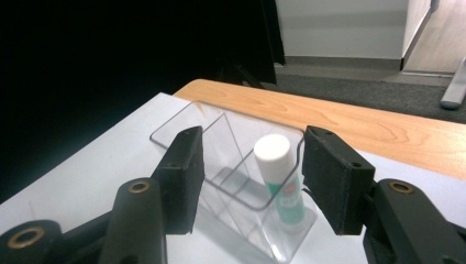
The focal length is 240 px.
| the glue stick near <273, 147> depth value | 160 millimetres. |
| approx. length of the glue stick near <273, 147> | 69 millimetres. |
